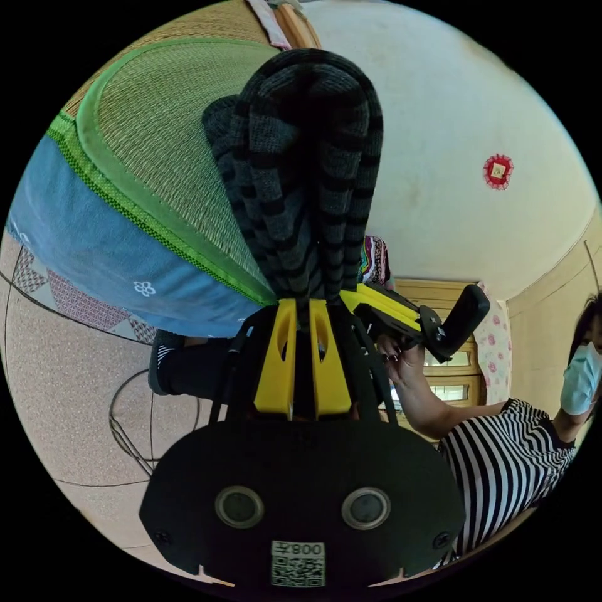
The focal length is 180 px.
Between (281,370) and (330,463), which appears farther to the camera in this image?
(281,370)

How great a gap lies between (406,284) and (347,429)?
2.259 m

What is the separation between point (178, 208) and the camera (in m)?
0.095

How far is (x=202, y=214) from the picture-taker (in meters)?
0.116

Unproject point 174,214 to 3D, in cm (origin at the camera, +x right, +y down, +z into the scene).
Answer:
(-9.1, -6.6, 9.3)

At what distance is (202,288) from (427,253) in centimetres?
192.9

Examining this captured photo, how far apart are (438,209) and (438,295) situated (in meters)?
1.149

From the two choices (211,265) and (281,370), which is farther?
(211,265)

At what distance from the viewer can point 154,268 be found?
107 millimetres

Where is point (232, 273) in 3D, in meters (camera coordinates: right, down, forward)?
(-0.067, -0.033, 0.157)

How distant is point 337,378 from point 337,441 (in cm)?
2.9

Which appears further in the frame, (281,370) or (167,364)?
(167,364)

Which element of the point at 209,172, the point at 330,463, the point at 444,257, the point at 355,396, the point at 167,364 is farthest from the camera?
the point at 444,257

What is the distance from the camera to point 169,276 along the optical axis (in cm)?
12.0

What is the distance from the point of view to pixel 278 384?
0.069m

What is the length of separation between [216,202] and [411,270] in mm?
2139

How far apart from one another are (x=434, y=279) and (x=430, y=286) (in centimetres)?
12.3

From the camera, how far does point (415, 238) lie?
131.6 centimetres

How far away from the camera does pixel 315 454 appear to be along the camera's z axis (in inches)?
1.68

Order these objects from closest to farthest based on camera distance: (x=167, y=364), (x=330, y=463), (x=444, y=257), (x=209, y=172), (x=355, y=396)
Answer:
1. (x=330, y=463)
2. (x=355, y=396)
3. (x=209, y=172)
4. (x=167, y=364)
5. (x=444, y=257)

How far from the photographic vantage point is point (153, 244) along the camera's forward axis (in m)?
0.090

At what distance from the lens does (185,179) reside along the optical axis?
0.094 meters

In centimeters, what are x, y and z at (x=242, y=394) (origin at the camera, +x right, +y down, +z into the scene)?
(-2.5, 3.6, 6.4)
